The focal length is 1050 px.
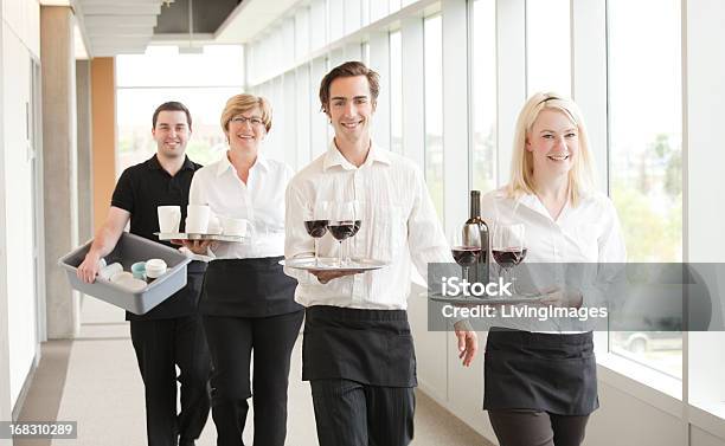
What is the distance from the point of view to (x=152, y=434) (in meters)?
5.11

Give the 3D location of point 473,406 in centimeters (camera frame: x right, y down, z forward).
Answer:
(68, 113, 641)

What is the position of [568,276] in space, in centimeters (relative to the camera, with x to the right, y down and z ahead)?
(66, 17, 335)

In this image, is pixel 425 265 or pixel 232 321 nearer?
pixel 425 265

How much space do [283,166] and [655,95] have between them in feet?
5.63

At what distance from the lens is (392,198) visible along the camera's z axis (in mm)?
3664

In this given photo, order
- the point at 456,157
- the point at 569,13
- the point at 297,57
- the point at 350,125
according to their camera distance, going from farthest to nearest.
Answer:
the point at 297,57
the point at 456,157
the point at 569,13
the point at 350,125

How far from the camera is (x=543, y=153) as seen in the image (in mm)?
3365

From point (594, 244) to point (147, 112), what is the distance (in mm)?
15605

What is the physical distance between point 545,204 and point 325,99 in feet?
2.84

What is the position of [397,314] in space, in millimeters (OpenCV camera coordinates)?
(121, 315, 3605)

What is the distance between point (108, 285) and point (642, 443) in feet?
7.83

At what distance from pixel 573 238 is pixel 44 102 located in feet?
25.6

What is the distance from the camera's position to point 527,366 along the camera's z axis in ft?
10.8

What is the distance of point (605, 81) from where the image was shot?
16.8 ft

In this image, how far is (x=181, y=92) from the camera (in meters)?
18.1

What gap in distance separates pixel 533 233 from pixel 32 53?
6.67m

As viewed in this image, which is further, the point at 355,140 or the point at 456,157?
the point at 456,157

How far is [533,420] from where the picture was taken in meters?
3.28

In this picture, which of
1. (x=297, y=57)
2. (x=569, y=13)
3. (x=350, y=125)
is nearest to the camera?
(x=350, y=125)

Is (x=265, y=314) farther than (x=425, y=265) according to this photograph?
Yes

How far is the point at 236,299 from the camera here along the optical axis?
4641 millimetres

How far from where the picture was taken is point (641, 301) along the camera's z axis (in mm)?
4707
